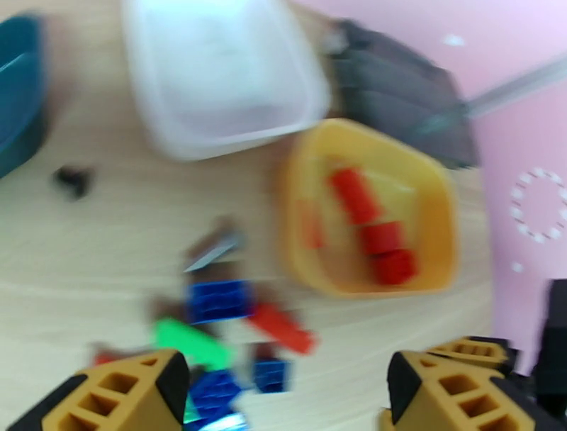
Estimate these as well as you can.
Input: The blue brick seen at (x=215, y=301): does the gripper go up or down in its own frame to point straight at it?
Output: down
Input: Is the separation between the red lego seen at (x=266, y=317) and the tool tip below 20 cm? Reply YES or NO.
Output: YES
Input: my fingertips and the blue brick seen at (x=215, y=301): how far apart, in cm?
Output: 15.4 cm
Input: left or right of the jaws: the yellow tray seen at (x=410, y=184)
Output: right
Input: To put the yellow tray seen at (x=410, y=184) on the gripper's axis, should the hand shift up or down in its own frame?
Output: down
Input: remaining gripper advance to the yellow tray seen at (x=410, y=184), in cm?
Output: 30.4 cm
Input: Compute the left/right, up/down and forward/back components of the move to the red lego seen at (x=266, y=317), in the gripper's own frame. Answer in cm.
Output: left by 1.7 cm, then down by 9.5 cm, then forward by 11.6 cm
